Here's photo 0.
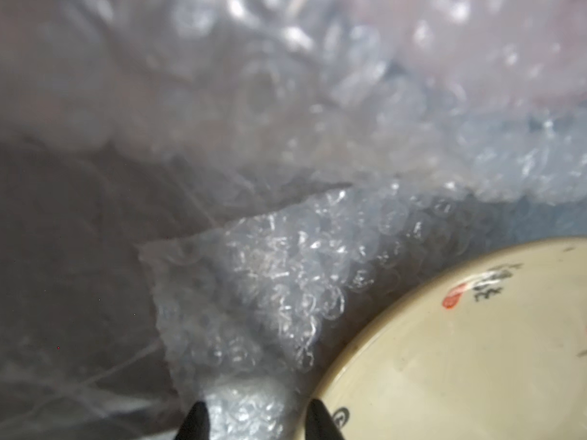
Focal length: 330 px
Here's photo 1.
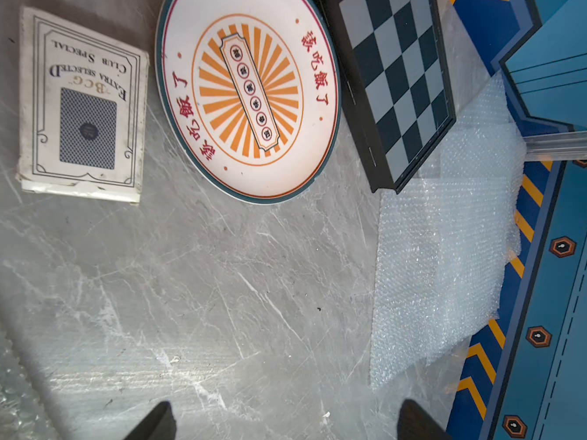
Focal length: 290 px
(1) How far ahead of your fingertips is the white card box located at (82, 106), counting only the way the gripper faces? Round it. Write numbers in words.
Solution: Thirteen centimetres.
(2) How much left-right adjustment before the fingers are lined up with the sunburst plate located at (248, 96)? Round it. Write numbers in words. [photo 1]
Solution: Left by three centimetres.
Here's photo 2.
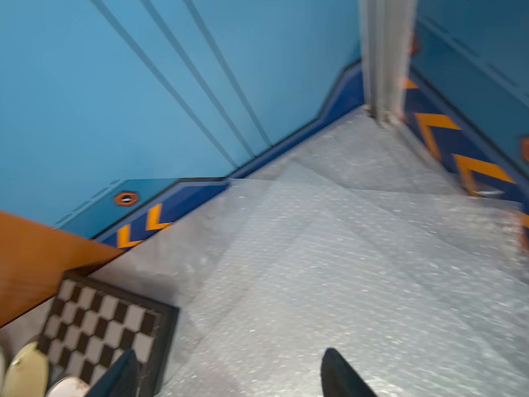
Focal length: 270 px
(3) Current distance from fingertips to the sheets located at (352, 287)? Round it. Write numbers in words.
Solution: Thirty-one centimetres.
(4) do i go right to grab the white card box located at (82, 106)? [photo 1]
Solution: No.
